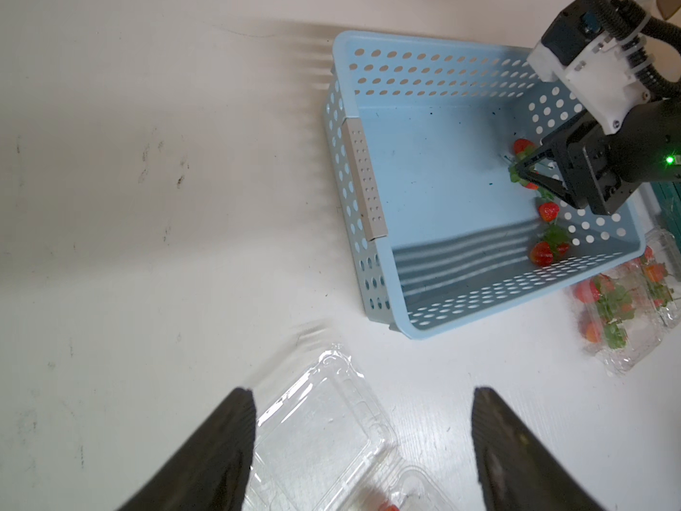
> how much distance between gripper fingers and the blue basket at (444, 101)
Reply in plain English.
Around 33.1 cm, I'd say.
